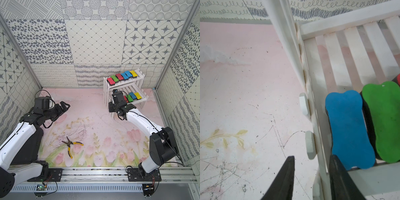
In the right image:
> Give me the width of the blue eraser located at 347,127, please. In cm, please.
about 3.3 centimeters
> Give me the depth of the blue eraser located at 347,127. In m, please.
about 0.109 meters
